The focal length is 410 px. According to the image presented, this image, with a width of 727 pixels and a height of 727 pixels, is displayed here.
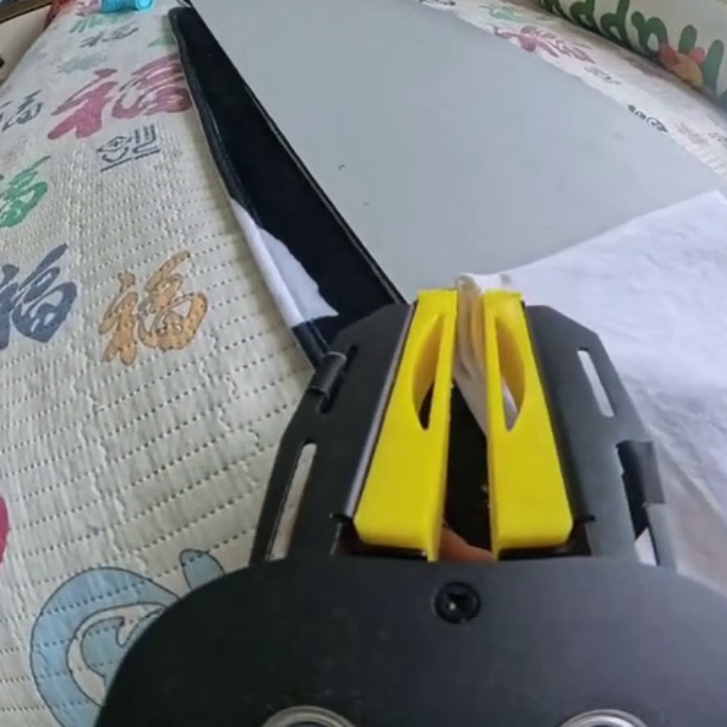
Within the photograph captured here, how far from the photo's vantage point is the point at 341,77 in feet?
2.346

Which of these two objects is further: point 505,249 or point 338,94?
point 338,94

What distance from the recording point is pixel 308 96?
65.6 centimetres

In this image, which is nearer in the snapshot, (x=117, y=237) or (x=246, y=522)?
(x=246, y=522)

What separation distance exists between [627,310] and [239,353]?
0.436 metres

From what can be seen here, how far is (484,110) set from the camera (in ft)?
2.163

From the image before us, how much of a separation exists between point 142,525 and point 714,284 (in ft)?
2.477

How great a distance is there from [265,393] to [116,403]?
0.515 ft

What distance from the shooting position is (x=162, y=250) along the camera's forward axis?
18.38 inches

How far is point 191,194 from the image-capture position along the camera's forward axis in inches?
20.46

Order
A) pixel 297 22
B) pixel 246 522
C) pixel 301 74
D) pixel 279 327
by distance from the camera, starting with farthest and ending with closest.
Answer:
1. pixel 297 22
2. pixel 301 74
3. pixel 279 327
4. pixel 246 522

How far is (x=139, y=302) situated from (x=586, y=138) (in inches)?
32.08

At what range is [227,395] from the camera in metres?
0.381

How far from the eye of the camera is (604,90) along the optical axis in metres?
0.868

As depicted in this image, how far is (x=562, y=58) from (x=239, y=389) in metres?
1.401

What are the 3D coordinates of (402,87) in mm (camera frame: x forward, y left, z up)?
(694, -55, 547)

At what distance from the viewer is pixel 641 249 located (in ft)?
1.518

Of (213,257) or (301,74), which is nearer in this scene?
(213,257)

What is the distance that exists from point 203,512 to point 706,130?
5.171ft

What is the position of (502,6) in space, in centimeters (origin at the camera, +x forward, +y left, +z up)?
(144.2, -60.6, 178.5)

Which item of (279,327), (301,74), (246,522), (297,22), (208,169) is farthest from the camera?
(297,22)

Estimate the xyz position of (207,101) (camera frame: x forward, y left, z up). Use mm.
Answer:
(649, 322, 463)

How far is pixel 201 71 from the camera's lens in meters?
0.729
